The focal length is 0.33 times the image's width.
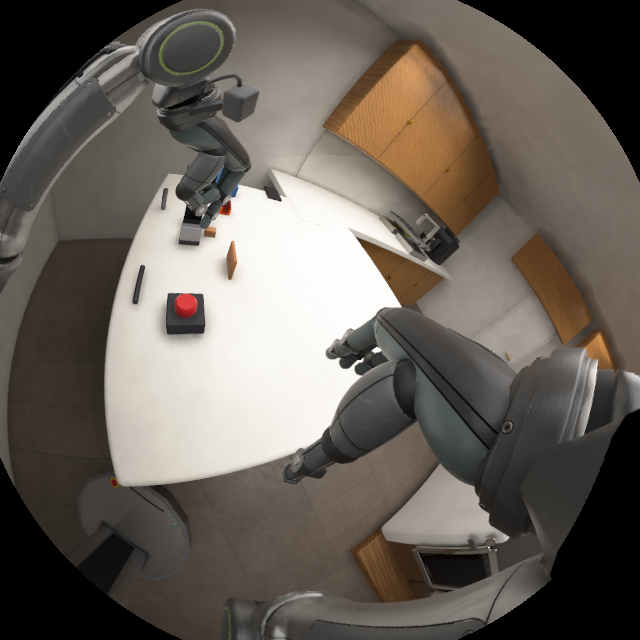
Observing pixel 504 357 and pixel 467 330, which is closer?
pixel 504 357

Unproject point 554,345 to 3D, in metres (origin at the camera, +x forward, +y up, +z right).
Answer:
(1.719, -0.388, 3.569)

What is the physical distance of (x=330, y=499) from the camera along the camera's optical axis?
42.38 inches

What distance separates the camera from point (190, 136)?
118mm

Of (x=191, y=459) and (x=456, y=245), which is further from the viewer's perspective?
(x=456, y=245)

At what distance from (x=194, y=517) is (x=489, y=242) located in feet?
15.46

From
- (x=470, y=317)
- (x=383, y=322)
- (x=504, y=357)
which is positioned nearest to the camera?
(x=383, y=322)

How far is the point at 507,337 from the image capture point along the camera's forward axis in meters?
2.37

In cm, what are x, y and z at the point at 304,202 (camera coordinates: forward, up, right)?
(123.2, 77.4, -10.2)

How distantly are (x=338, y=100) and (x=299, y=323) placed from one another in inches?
71.76

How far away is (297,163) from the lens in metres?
1.48

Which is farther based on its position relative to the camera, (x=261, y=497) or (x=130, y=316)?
(x=261, y=497)

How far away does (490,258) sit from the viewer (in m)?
2.60

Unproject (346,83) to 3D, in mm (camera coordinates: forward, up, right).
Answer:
(870, 1853, 208)

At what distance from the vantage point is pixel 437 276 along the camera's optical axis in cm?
290.6

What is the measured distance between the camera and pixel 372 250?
6.117 feet

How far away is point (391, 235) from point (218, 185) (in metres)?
2.10

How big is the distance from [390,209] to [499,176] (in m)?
1.91

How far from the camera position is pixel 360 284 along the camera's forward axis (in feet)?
3.12

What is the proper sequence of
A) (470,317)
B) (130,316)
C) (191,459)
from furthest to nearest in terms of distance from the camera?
1. (470,317)
2. (130,316)
3. (191,459)

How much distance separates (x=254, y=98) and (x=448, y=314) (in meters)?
4.00

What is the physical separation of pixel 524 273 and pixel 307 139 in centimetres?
327.3

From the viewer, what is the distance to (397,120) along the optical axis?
1.02 meters
